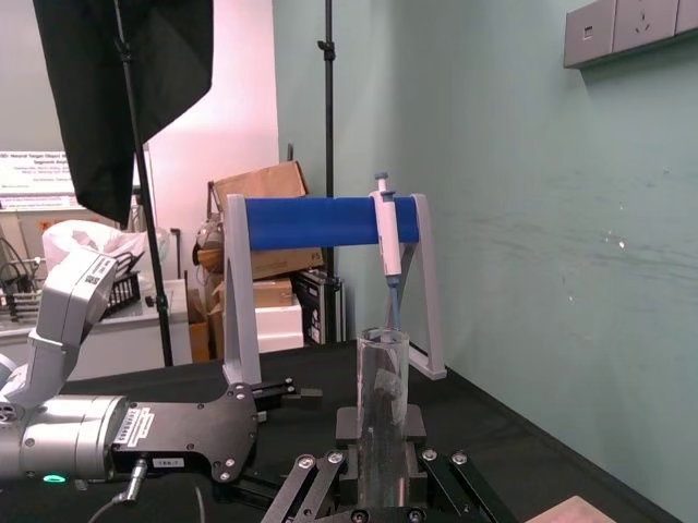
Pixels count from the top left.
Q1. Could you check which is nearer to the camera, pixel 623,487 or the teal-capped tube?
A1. Teal-capped tube not found

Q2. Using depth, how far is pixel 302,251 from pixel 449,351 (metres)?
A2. Roughly 0.9 metres

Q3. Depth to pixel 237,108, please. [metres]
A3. Roughly 2.4 metres

